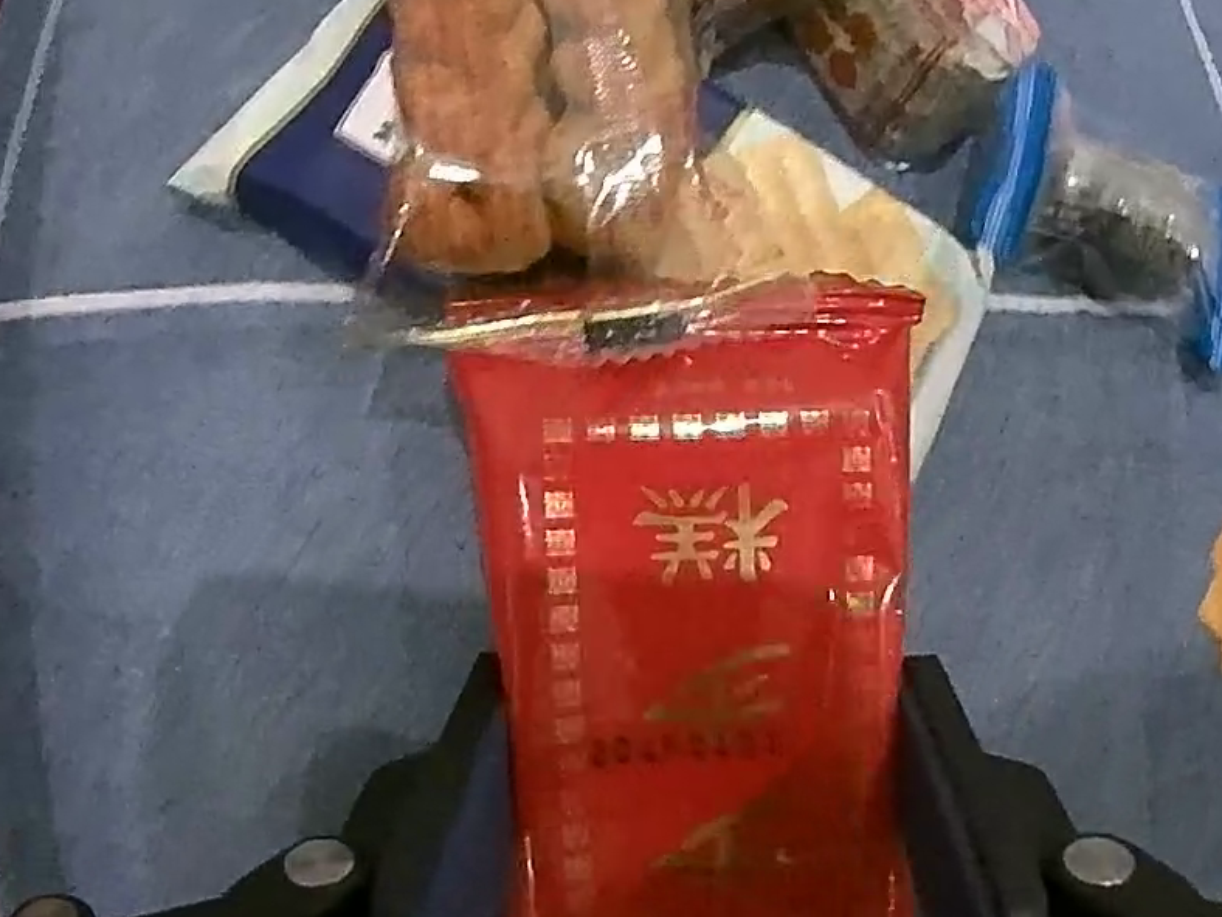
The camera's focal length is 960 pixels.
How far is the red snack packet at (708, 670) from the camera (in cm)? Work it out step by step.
True size ≈ 4.5 cm
Edge pixels: (507, 683), (900, 659)
Size in pixels = sqrt((900 - 507)^2 + (683 - 659)^2) = 394 px
Distance from the camera = focal length * true size / size in pixels = 960 * 4.5 / 394 = 11.0 cm
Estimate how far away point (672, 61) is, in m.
0.118
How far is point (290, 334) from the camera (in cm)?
13.5
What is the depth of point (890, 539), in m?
0.108
